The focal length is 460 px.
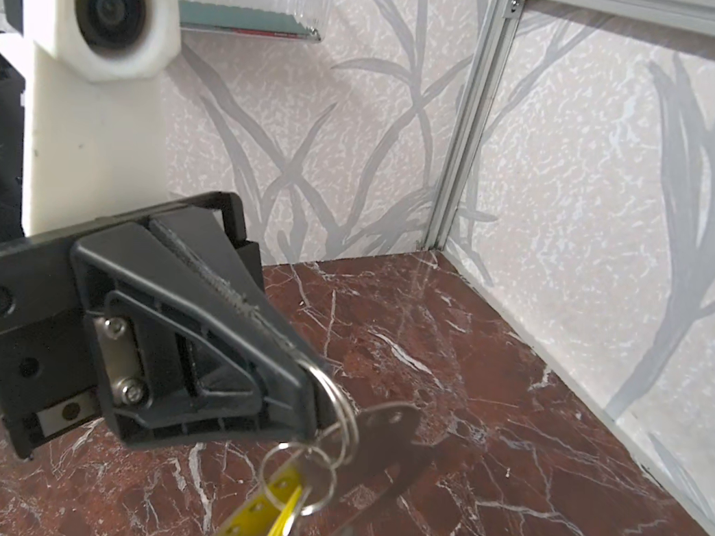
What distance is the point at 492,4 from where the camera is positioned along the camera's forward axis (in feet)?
2.418

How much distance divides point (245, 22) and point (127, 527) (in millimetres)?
498

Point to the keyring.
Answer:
(390,443)

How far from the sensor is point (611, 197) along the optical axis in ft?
2.088

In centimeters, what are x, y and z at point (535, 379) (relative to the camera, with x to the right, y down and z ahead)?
(22.0, 13.7, 64.6)

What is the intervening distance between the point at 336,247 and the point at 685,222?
47.7 cm

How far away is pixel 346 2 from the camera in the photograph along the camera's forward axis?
25.71 inches

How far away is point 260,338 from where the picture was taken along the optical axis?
0.344 ft

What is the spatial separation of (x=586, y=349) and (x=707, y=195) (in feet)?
0.717

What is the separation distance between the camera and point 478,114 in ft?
2.635

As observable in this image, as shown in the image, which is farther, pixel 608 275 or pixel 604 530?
pixel 608 275

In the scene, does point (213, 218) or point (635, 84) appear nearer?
point (213, 218)

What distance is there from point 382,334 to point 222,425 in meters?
0.546

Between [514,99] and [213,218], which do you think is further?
[514,99]

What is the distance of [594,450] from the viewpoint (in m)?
0.569

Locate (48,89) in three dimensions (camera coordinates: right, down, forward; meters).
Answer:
(-0.084, -0.045, 0.114)

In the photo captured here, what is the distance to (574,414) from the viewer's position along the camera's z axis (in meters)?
0.611

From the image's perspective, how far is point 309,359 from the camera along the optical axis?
0.343 ft
